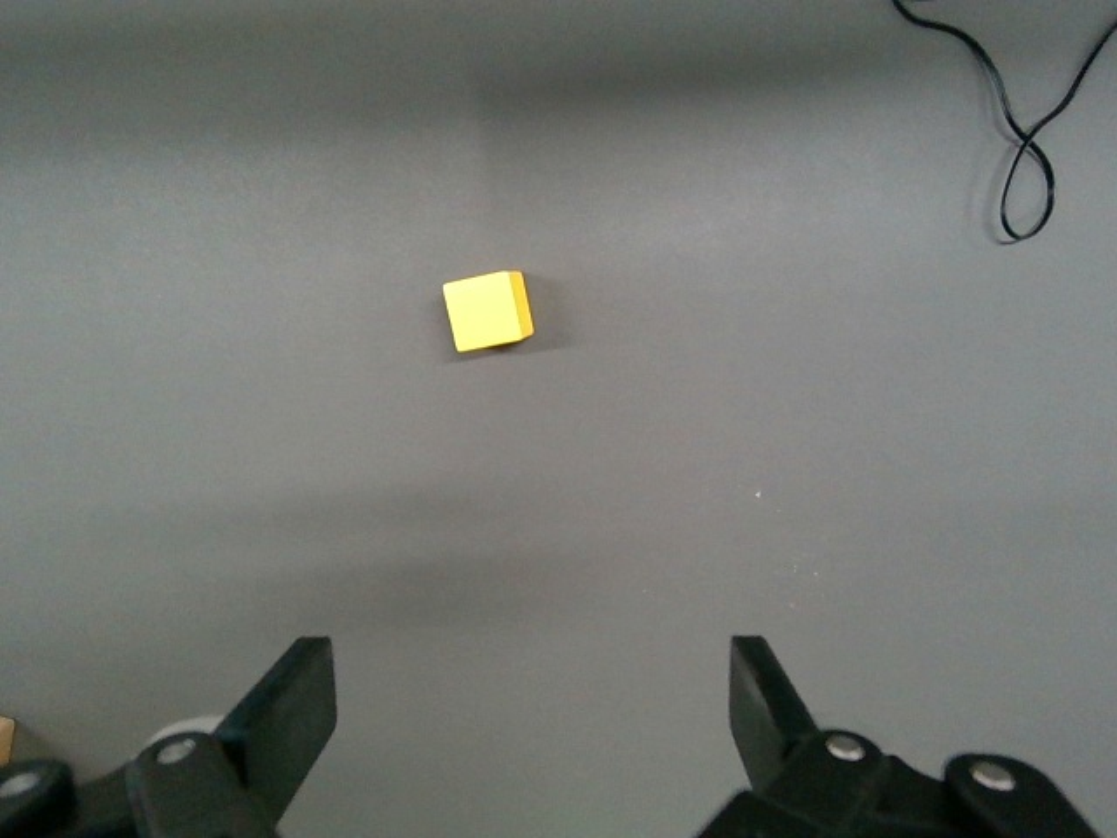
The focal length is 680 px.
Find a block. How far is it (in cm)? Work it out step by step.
Location: (484, 313)
Edge pixels: (481, 274), (497, 346)
Size in the image = √((497 − 481)² + (346 − 274)²) = 74 px
Actual size ≈ 5.1 cm
Distance from the camera = focal length × actual size / size in the image = 680 × 5.1 / 74 = 46.9 cm
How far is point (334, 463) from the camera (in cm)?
55.8
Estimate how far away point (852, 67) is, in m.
0.491
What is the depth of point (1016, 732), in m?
0.584
